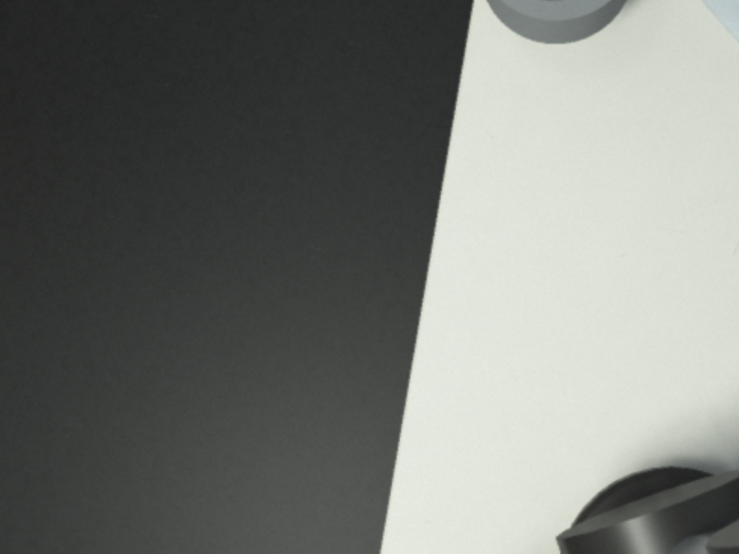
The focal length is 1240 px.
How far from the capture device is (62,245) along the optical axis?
1.558 m

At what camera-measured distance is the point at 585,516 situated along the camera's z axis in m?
0.734

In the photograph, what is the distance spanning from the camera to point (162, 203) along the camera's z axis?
5.068ft

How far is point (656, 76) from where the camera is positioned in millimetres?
793

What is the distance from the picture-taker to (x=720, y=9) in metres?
0.784

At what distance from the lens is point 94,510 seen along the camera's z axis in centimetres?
151.2

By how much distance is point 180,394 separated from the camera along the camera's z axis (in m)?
1.513
